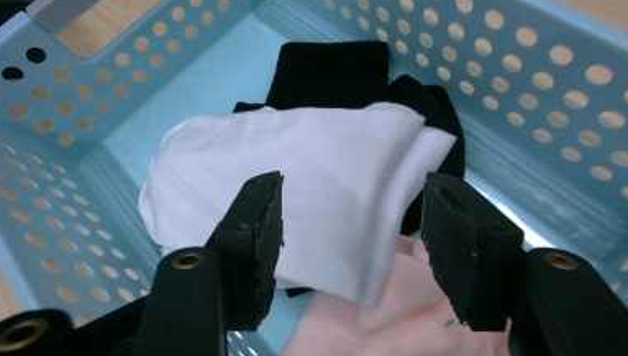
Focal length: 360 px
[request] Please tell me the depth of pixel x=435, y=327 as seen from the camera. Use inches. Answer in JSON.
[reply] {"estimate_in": 6.1}
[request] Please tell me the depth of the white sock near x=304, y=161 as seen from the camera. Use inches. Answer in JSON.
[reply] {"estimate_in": 6.7}
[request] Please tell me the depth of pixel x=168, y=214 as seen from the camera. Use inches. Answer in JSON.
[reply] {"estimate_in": 7.4}
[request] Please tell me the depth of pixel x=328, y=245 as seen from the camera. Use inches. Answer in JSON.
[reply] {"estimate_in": 6.2}
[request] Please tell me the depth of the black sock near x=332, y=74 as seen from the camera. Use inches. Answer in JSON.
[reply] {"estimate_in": 8.4}
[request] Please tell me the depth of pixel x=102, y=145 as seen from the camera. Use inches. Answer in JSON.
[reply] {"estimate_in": 9.6}
